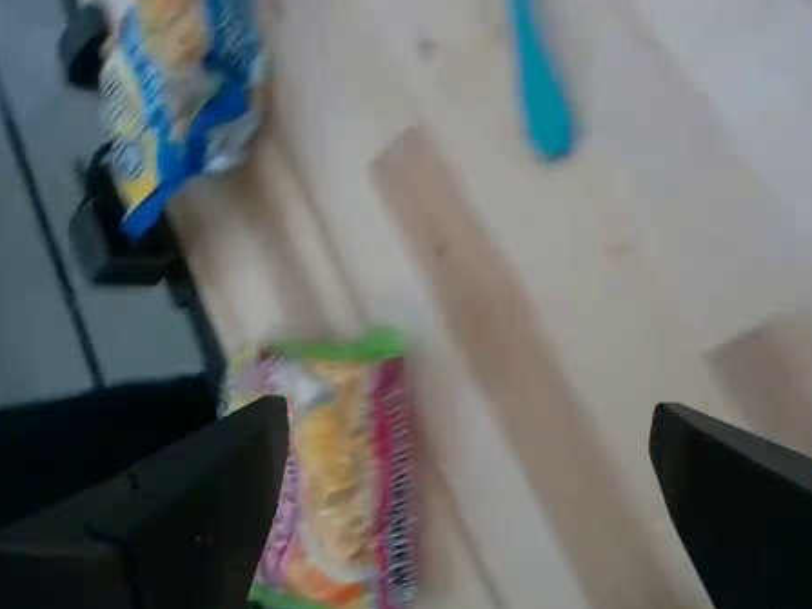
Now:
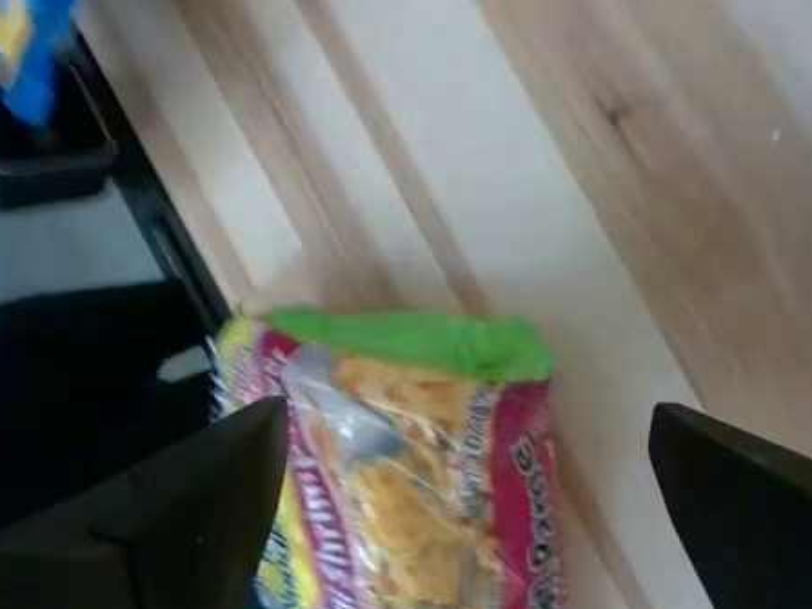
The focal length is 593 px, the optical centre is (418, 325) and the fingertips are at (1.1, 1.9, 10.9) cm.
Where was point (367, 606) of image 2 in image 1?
[302, 505]
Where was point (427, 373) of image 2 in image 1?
[347, 361]
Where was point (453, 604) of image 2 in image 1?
[350, 489]
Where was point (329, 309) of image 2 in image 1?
[298, 342]
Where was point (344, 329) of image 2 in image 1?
[306, 347]
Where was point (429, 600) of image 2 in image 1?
[336, 490]
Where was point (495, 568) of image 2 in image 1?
[371, 465]
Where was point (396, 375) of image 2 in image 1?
[331, 361]
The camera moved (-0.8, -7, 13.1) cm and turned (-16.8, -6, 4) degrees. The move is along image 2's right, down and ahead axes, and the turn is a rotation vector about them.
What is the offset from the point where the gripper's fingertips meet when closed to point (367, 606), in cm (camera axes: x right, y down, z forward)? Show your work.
Match in image 1: (302, 505)
Lens distortion: small
Without the rotation = (302, 505) rotated by (16.8, 6, -4) degrees = (376, 330)
Shift in y = 330 - 606 = -276 px
Pixels from centre = 330 - 325 = 5 px
Depth = (focal length * move down - pixels from centre * move ahead) / shift = (593 * (-7) - 5 * 13.1) / (-276) = (-4151 - 65.5) / (-276) = -4216.5 / (-276) = 15.3 cm
Right of the camera = (x - centre x) * depth / focal length = (367 - 418) * 15.3 / 593 = -1.3 cm
Down from the camera = (y - centre y) * depth / focal length = (606 - 325) * 15.3 / 593 = 7.3 cm
From the fingertips = (right, down, depth) - fingertips = (-1.3, 7.3, 15.3) - (1.1, 1.9, 10.9) = (-2.4, 5.4, 4.4) cm
Between the fingers? no
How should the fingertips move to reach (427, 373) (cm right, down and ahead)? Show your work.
Match in image 1: (347, 361)
Lens distortion: small
Without the rotation = (347, 361) rotated by (16.8, 6, -4) degrees = (405, 188)
Shift in y = 188 - 373 = -185 px
Pixels from centre = 188 - 325 = -137 px
Depth = (focal length * move down - pixels from centre * move ahead) / shift = (593 * (-7) - (-137) * 13.1) / (-185) = (-4151 - (-1794.7)) / (-185) = -2356.3 / (-185) = 12.7 cm
Right of the camera = (x - centre x) * depth / focal length = (427 - 418) * 12.7 / 593 = 0.2 cm
Down from the camera = (y - centre y) * depth / focal length = (373 - 325) * 12.7 / 593 = 1.0 cm
From the fingertips = (right, down, depth) - fingertips = (0.2, 1.0, 12.7) - (1.1, 1.9, 10.9) = (-0.9, -0.9, 1.8) cm
Between the fingers? no
